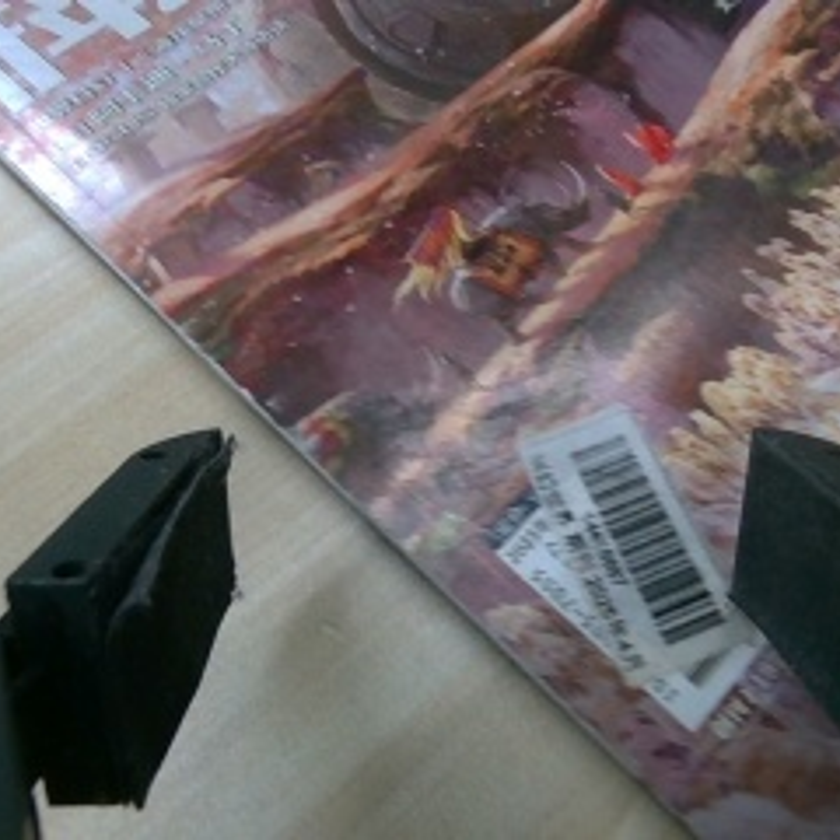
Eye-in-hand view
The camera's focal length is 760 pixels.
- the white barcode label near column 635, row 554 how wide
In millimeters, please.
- 19 mm
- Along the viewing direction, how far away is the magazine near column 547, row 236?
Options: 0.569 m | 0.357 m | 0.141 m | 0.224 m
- 0.141 m
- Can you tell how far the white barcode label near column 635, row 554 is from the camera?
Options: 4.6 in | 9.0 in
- 4.6 in
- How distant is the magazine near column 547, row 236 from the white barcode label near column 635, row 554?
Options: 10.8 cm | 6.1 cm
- 6.1 cm
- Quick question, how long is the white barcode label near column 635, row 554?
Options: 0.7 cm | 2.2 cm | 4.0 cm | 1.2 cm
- 4.0 cm
